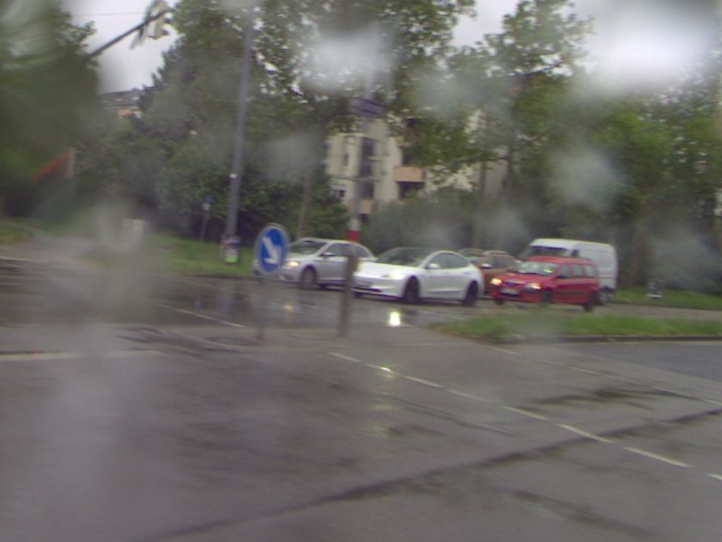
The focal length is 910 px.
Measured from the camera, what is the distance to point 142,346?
31.7 feet

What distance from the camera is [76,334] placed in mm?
10080

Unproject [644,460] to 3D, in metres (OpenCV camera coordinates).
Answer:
(2.23, 1.46, 7.80)

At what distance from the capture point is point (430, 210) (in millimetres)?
62862

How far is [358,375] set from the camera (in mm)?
10008

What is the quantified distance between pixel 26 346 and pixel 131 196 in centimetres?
5205

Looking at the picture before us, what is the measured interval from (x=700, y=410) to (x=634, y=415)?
161 cm

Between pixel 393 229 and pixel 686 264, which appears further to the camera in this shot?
pixel 686 264

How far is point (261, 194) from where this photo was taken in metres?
50.4

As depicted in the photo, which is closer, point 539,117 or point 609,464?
point 609,464

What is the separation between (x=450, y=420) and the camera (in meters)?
8.27

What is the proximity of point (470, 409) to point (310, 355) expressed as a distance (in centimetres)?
272

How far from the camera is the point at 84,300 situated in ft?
47.4

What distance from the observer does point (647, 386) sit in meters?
12.7

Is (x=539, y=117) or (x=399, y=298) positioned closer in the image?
(x=399, y=298)

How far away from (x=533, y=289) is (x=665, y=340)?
7633mm

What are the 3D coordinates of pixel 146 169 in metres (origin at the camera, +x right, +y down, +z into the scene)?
(-13.60, -6.18, 56.35)

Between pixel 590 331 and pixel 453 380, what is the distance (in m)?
8.49

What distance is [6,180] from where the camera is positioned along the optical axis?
64293mm

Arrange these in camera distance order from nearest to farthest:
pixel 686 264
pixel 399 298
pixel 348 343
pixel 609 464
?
pixel 609 464 → pixel 348 343 → pixel 399 298 → pixel 686 264

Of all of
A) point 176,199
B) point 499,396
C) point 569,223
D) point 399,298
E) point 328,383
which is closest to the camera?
point 328,383

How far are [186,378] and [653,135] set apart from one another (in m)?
45.3

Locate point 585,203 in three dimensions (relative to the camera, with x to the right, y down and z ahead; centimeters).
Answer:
(1252, -377, 5459)
